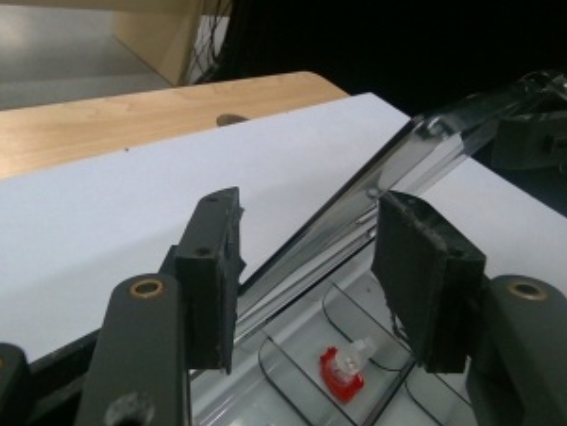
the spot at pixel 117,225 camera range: 24.7 cm
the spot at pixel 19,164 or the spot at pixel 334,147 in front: the spot at pixel 19,164
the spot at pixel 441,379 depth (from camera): 24.2 cm
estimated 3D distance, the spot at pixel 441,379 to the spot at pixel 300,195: 16.9 cm
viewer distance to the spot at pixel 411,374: 23.7 cm
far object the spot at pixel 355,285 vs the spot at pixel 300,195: the spot at pixel 300,195
